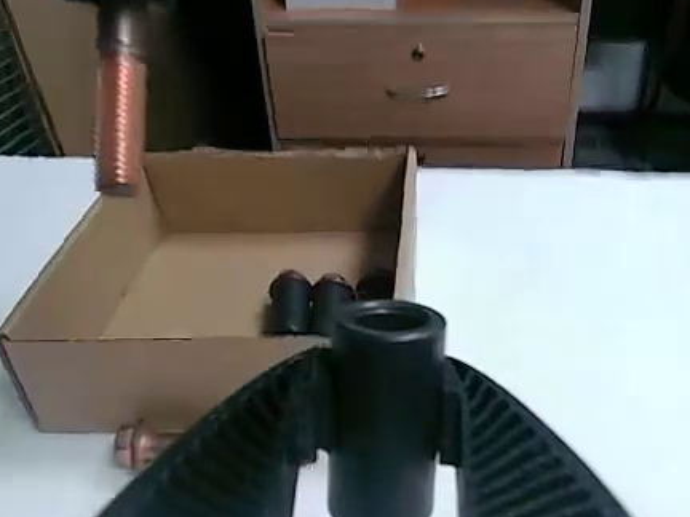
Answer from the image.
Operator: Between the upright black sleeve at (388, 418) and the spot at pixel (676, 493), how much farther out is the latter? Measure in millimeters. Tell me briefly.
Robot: Roughly 113 mm farther from the camera.
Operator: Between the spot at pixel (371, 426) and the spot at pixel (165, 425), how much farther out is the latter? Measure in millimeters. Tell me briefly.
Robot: Roughly 161 mm farther from the camera.
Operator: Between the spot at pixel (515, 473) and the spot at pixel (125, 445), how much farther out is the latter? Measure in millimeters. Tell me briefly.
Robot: Roughly 169 mm farther from the camera.
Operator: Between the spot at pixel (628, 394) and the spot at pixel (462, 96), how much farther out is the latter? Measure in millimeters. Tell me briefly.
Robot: Roughly 697 mm farther from the camera.
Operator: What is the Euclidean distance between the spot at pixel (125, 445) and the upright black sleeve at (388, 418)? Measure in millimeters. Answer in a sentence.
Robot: The distance is about 174 mm.
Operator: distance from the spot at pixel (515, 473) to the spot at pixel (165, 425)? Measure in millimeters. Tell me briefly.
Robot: Roughly 212 mm in a straight line.
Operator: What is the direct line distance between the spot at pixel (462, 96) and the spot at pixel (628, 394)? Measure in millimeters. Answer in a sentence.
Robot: I'd say 750 mm.
